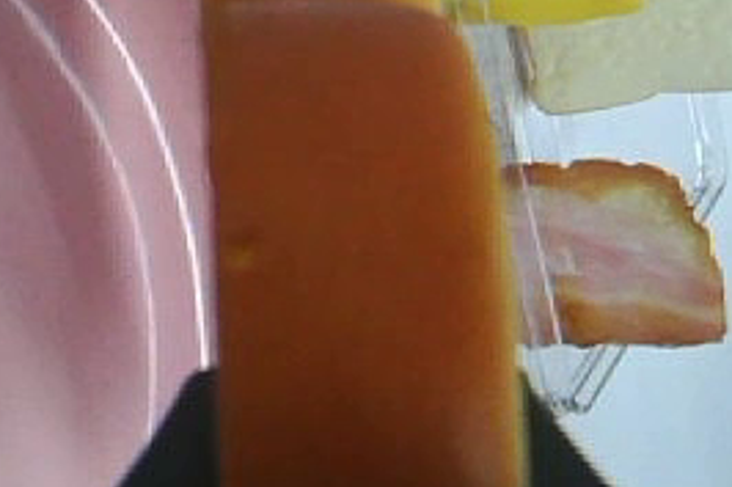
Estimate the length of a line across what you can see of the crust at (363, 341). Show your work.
Physical size ≈ 1.8 cm
Endpoints: (219, 348), (514, 334)
Size in the image = sqrt((514 - 219)^2 + (348 - 334)^2) = 295 px
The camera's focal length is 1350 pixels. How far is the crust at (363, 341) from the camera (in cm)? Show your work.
Depth = focal length * physical size / size in the image = 1350 * 1.8 / 295 = 8.2 cm
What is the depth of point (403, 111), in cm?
8.5
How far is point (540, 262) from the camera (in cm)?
29.4
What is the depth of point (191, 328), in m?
0.258
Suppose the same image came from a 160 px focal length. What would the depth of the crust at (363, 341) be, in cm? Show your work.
Depth = focal length * physical size / size in the image = 160 * 1.8 / 295 = 1.0 cm
